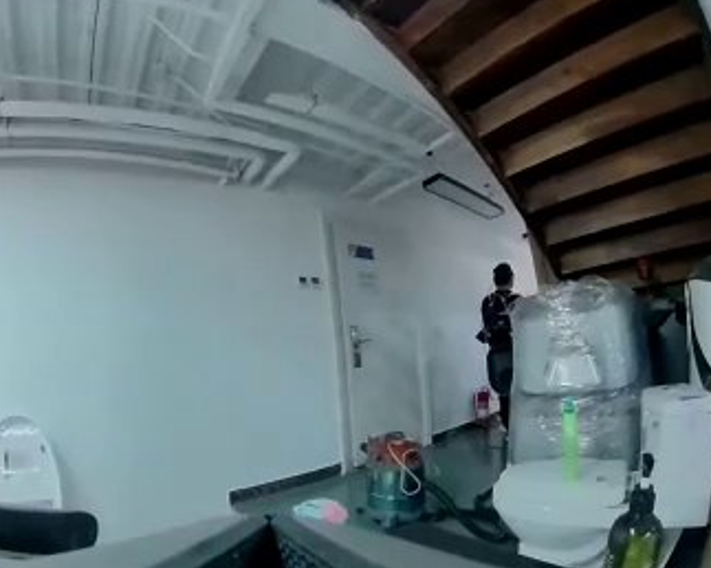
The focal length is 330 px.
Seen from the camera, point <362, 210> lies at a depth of 308 centimetres.
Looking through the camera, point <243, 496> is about 174 centimetres away.
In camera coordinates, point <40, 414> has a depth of 114 centimetres.
